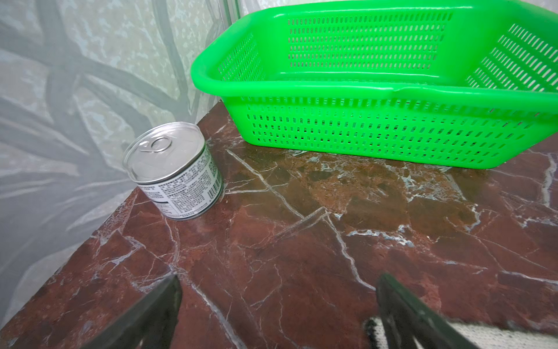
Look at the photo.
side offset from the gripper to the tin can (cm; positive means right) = -9.8
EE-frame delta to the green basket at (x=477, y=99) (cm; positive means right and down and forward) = 13.5, -7.0, 7.6
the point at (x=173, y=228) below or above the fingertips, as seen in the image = above
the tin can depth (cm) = 17.4
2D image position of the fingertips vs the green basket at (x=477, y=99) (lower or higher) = lower
